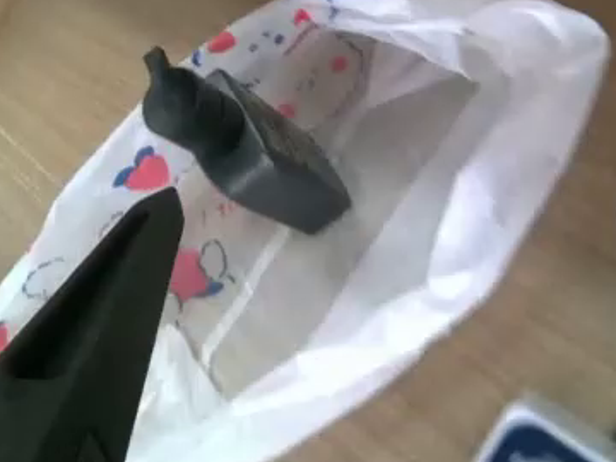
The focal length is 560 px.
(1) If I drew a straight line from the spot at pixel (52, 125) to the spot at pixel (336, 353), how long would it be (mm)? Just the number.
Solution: 353
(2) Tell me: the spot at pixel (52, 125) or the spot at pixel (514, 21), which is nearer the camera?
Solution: spot at pixel (514, 21)
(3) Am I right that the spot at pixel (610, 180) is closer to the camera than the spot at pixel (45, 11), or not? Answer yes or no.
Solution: yes
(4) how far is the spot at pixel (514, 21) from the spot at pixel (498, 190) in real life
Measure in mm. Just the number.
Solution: 78
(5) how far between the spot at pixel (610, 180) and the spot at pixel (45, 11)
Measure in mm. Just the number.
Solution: 503
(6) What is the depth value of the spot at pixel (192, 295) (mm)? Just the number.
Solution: 381
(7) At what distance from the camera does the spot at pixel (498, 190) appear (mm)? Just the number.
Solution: 242
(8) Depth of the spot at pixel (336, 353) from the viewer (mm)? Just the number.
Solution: 267
